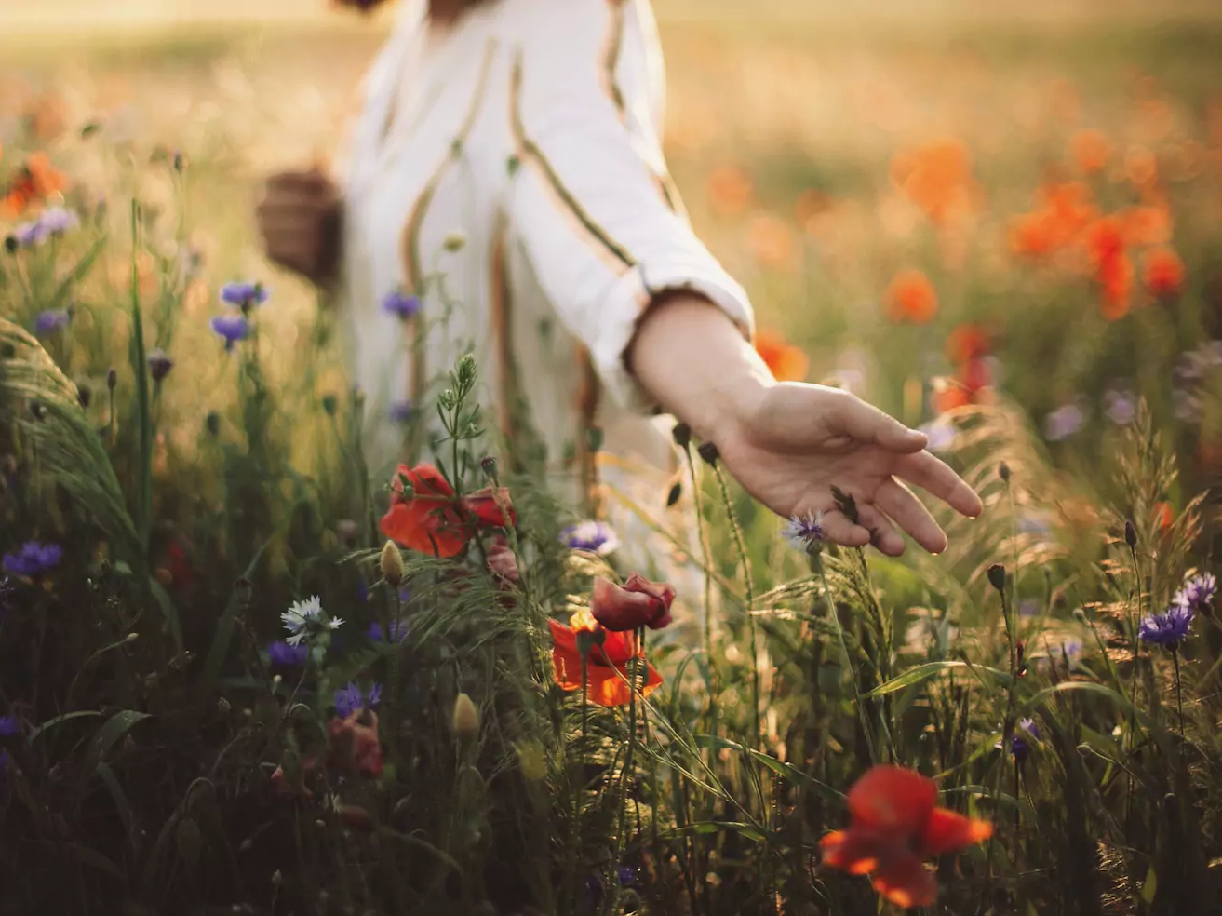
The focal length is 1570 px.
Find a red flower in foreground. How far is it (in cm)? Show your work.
Pixel: (898, 835)
Edges: (820, 841), (992, 830)
Size in pixels = √((992 − 820)² + (841 − 830)²) = 172 px
Physical size ≈ 7.5 cm
Distance from the camera = focal length × physical size ÷ size in pixels = 1570 × 7.5 ÷ 172 = 68.5 cm
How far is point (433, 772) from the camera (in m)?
0.875
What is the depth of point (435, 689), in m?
0.928
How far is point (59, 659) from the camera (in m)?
0.979
